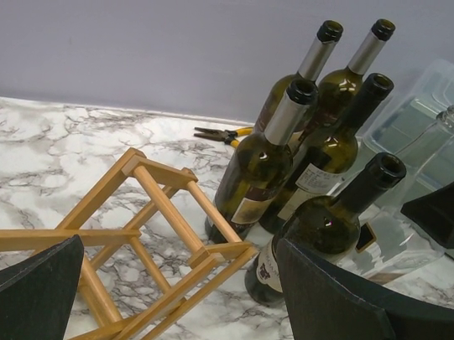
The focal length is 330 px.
(1) Hit the black cap seen at 330,33 from its left side, as seen in the image: would it move toward the picture's middle?
A) yes
B) no
Solution: B
(2) Which side of the frame should the arm head for if it wants to avoid the black cap seen at 330,33: left or right?
A) left
B) right
Solution: A
